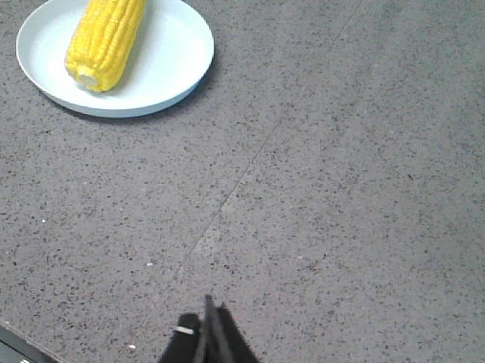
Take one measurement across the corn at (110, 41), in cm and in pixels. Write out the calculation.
Actual size ~ 5.0 cm
Endpoints: (75, 29), (130, 49)
Size in pixels = sqrt((130 - 75)**2 + (49 - 29)**2) = 59 px
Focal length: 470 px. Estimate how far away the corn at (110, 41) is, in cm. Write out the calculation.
Depth = focal length * actual size / size in pixels = 470 * 5.0 / 59 = 39.8 cm
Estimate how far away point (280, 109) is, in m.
0.44
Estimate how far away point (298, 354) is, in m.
0.32
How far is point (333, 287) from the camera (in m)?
0.34
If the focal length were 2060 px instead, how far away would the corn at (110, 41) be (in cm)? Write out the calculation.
Depth = focal length * actual size / size in pixels = 2060 * 5.0 / 59 = 174.6 cm
